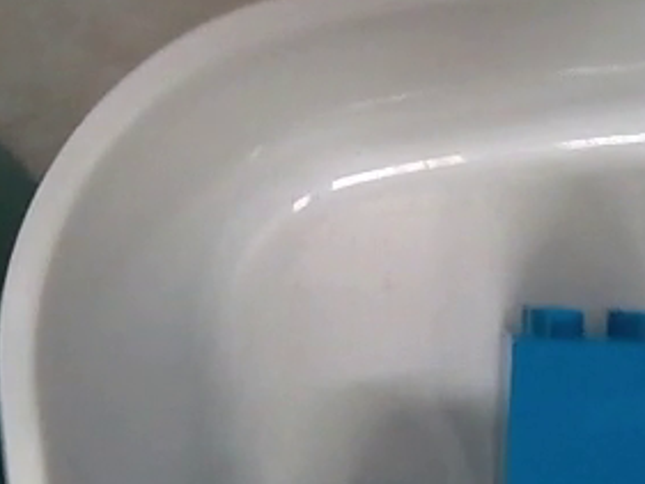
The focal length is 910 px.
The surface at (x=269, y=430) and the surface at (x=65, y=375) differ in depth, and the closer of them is the surface at (x=65, y=375).
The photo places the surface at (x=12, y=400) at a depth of 5.0 inches.
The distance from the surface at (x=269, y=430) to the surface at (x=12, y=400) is 2.5 inches.
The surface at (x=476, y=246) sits 6.9 inches from the camera.
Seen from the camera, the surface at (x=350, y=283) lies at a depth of 7.0 inches.
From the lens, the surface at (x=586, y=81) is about 6.2 inches away.
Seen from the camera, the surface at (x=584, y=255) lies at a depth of 6.8 inches.
